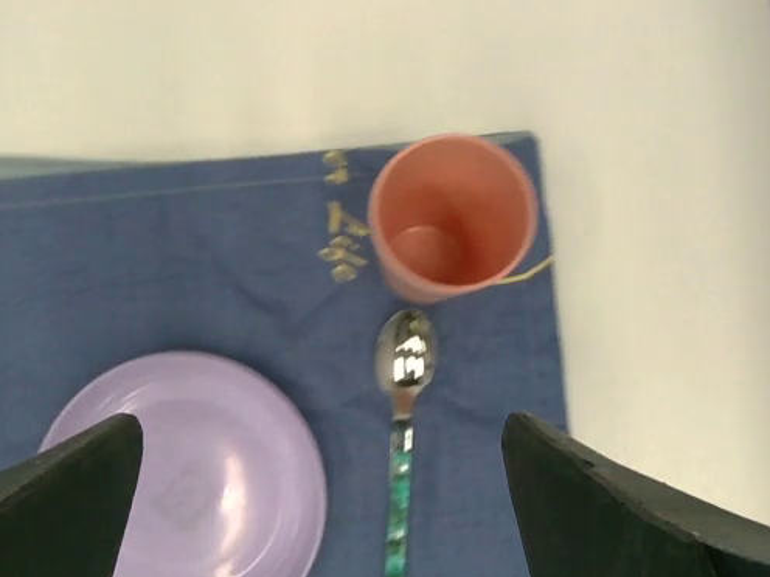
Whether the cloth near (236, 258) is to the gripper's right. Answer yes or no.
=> no
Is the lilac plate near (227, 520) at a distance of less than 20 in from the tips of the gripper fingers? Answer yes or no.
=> yes
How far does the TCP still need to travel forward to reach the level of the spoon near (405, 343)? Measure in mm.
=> around 187 mm
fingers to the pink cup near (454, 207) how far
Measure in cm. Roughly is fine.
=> around 29 cm
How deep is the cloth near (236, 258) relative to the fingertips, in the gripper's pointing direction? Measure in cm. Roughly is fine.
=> around 26 cm
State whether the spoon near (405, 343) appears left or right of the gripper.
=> right
